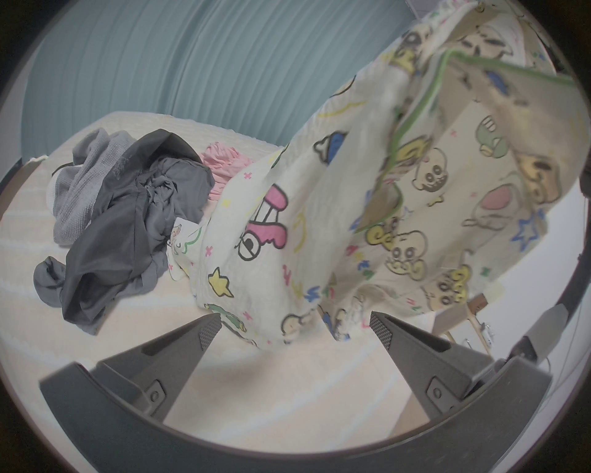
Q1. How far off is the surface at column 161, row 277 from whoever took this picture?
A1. Relative to the camera, the surface at column 161, row 277 sits at a depth of 6.5 in.

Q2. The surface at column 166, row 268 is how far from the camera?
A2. Measured from the camera, the surface at column 166, row 268 is 6.9 in away.

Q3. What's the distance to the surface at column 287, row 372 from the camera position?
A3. The range from the camera to the surface at column 287, row 372 is 6.2 in.

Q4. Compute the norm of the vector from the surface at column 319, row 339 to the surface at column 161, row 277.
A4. From the surface at column 319, row 339 to the surface at column 161, row 277 it is 9.3 in.

